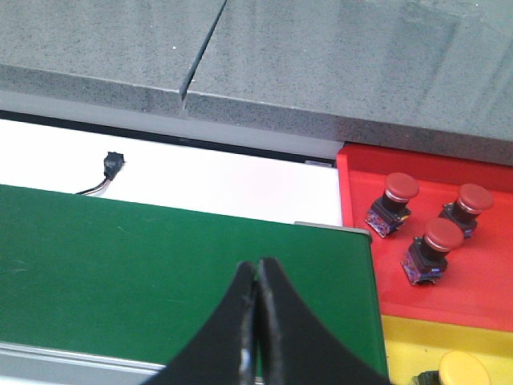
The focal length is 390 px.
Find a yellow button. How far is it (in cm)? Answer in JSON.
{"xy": [460, 368], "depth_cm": 29.8}
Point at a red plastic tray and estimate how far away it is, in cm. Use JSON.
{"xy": [473, 296], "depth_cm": 43.1}
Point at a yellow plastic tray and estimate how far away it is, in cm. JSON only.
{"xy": [415, 342], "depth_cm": 38.6}
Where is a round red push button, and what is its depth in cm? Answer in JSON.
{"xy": [476, 200], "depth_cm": 43.2}
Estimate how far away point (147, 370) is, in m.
0.29
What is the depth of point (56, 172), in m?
0.51
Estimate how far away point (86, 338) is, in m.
0.29
